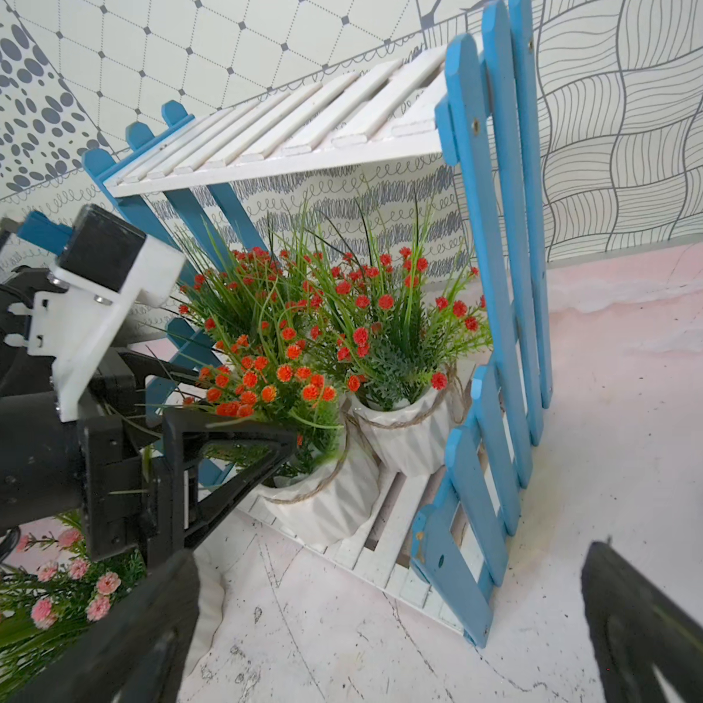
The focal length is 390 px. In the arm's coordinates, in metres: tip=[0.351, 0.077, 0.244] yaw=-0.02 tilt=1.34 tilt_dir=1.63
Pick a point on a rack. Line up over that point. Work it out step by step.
Rack: at (498, 243)
Going straight down, the gripper lands: below the picture
Error right in the picture ≈ 0.053 m
Error up in the picture ≈ 0.132 m
Picture right, in the arm's axes = (cos(yaw), sin(yaw)) = (cos(-0.02), sin(-0.02)) = (1.000, -0.020)
Picture up, in the arm's axes = (-sin(yaw), cos(yaw)) = (0.020, 1.000)
Move = error right × picture right + error up × picture up = 0.053 × (1.000, -0.020) + 0.132 × (0.020, 1.000) = (0.056, 0.131) m
Target = tip + move = (0.351, 0.077) + (0.056, 0.131) = (0.407, 0.208) m
Distance to move = √(0.056² + 0.131²) = 0.142 m
Lined up before the move (within 0.02 m)? 0.142 ≥ 0.02, so no
